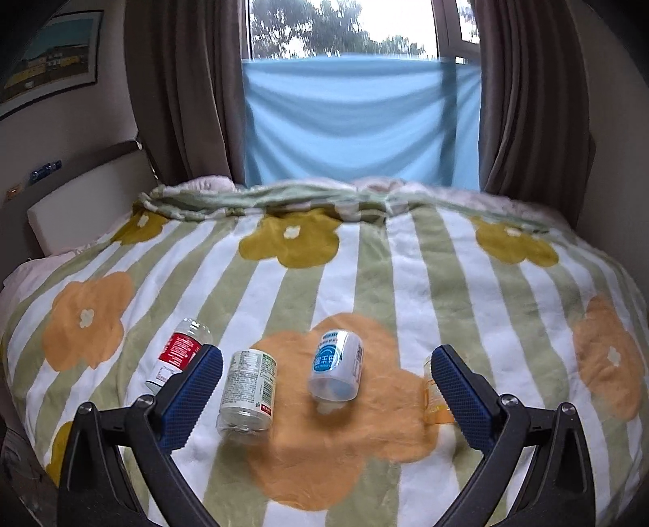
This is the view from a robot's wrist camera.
Operator: Teleop here, how wide is the white plastic cup near (334, 379) so I can set the jaws?
Options: 145 millimetres | 56 millimetres | 34 millimetres | 90 millimetres
Robot: 56 millimetres
Operator: Which sits further from the lens, the flowered blanket near (255, 293) or the white plastic cup near (334, 379)?
Options: the flowered blanket | the white plastic cup
Robot: the flowered blanket
Operator: Between the flowered blanket near (255, 293) and the white plastic cup near (334, 379), how far is it?
Options: 165 millimetres | 391 millimetres | 254 millimetres
Robot: 254 millimetres
